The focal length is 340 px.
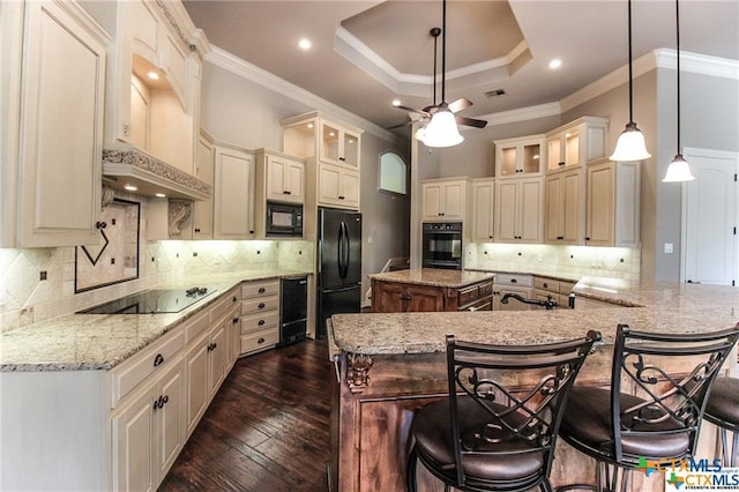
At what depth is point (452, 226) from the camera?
5504 millimetres

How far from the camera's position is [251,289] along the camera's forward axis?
12.0 feet

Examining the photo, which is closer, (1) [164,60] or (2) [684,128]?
(1) [164,60]

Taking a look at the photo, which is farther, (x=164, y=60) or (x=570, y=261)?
(x=570, y=261)

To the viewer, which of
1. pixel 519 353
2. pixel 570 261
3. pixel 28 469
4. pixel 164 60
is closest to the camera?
pixel 519 353

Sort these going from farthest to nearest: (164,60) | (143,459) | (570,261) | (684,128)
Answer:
(570,261)
(684,128)
(164,60)
(143,459)

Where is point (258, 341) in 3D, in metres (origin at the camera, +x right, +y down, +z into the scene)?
(-1.23, 1.05, 3.76)

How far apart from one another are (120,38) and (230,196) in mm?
1984

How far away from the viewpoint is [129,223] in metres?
2.68

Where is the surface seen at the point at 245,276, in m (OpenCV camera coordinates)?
(-1.38, 0.34, 3.77)

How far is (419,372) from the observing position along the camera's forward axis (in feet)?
4.51

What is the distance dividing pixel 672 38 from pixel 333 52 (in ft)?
11.5

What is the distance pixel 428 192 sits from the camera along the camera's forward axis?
19.0 feet

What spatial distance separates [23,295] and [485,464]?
2.23 meters

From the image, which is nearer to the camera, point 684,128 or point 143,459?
point 143,459

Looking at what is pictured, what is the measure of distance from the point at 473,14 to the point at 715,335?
3564mm

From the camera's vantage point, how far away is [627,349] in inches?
43.4

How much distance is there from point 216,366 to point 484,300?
2.71 meters

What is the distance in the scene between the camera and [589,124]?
436 cm

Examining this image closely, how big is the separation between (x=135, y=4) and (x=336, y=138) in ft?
9.60

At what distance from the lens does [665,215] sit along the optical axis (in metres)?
3.76

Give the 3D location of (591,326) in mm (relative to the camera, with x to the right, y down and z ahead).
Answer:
(1010, 365, 1544)

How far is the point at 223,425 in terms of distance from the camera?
2408 mm
